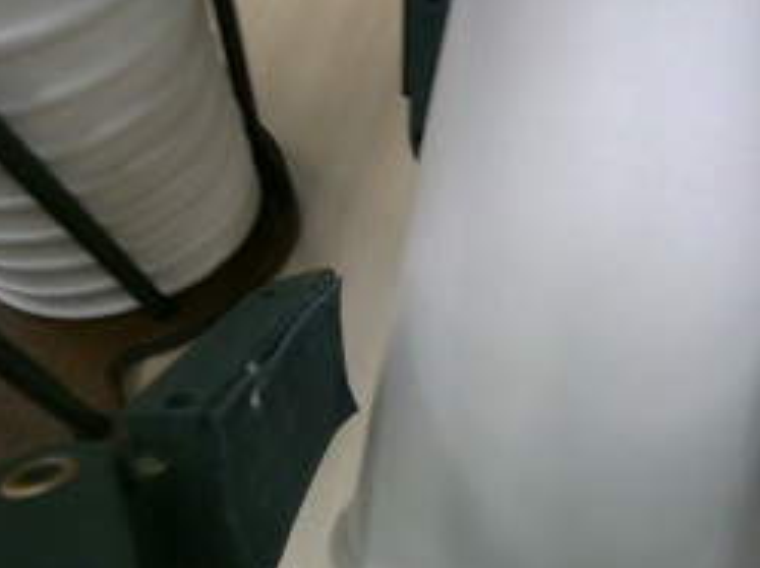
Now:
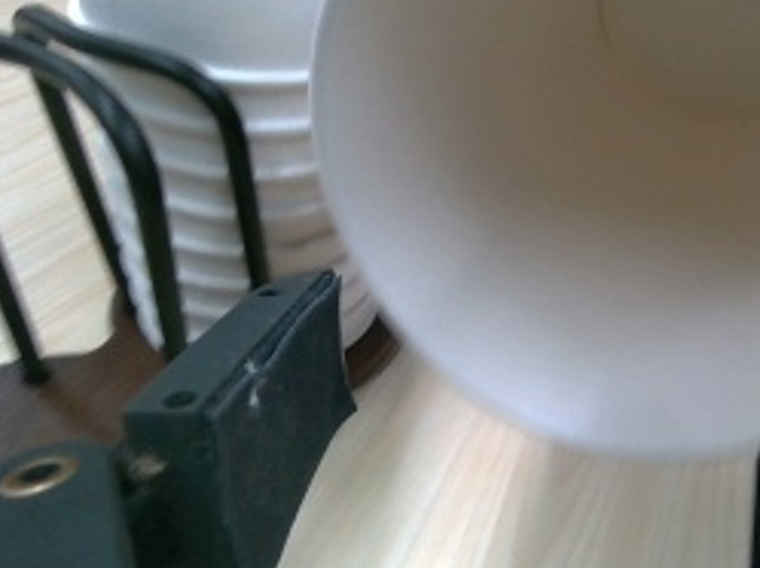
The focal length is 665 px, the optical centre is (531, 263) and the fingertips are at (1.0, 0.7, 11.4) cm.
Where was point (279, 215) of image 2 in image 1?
[66, 147]
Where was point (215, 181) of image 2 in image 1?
out of view
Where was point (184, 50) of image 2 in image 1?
out of view
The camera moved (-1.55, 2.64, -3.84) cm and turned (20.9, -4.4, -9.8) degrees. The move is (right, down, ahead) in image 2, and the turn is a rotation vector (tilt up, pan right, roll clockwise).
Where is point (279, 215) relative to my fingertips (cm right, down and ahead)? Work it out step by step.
Match in image 1: (66, 147)
Lens distortion: small
Without the rotation = (66, 147) rotated by (-20.9, 4.4, 9.8) degrees = (149, 322)
Parallax in x = 149 - 279 = -130 px
Pixels from centre = 149 - 531 = -382 px
Depth = (focal length * move right - pixels from centre * move ahead) / parallax = (665 * (-1.55) - (-382) * (-3.84)) / (-130) = (-1030.75 - 1466.88) / (-130) = -2497.63 / (-130) = 19.2 cm
Right of the camera = (x - centre x) * depth / focal length = (279 - 531) * 19.2 / 665 = -7.3 cm
Down from the camera = (y - centre y) * depth / focal length = (215 - 263) * 19.2 / 665 = -1.4 cm
From the fingertips = (right, down, depth) - fingertips = (-7.3, -1.4, 19.2) - (1.0, 0.7, 11.4) = (-8.3, -2.1, 7.8) cm
Between the fingers? no
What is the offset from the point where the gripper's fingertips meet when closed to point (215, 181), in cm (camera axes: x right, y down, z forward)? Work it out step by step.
Match in image 1: out of view, so can't triangulate
Estimated depth ≈ 17.7 cm
Right of the camera = (x - centre x) * depth / focal length = (215 - 531) * 17.7 / 665 = -8.4 cm
Down from the camera = (y - centre y) * depth / focal length = (181 - 263) * 17.7 / 665 = -2.2 cm
From the fingertips = (right, down, depth) - fingertips = (-8.4, -2.2, 17.7) - (1.0, 0.7, 11.4) = (-9.4, -2.9, 6.3) cm
Between the fingers? no
